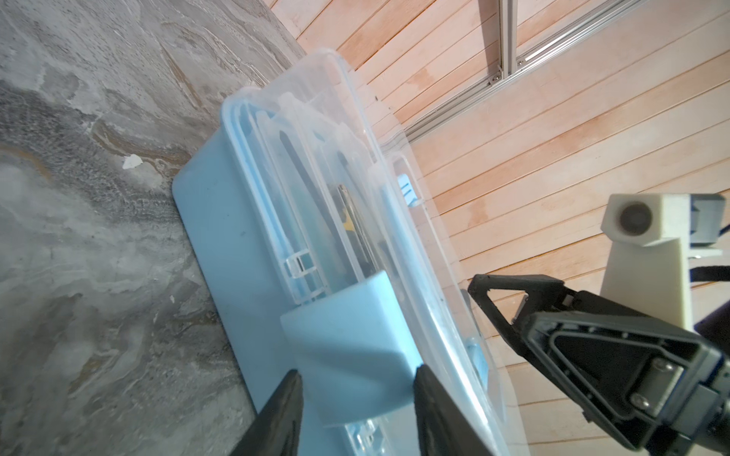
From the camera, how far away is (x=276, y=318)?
0.135 meters

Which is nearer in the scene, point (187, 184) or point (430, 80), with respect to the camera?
point (187, 184)

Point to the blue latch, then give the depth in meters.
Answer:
(347, 335), 0.100 meters

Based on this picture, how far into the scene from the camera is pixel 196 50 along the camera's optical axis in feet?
0.764

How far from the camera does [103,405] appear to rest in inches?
4.15

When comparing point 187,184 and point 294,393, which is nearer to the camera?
point 294,393

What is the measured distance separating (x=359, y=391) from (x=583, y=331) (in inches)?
5.16

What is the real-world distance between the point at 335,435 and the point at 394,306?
0.224 ft

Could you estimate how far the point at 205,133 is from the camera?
0.206 meters

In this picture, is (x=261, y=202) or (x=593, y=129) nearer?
(x=261, y=202)

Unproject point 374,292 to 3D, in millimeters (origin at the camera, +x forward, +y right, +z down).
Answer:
(97, 6, 21)

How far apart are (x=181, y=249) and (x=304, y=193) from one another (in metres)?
0.091

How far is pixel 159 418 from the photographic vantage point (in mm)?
118

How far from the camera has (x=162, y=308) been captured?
13.6cm

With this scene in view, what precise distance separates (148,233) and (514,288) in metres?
0.251

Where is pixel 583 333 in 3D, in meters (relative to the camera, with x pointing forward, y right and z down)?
(0.141, 0.124, 0.051)

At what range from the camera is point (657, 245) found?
162 mm

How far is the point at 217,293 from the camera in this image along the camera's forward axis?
15.4 cm
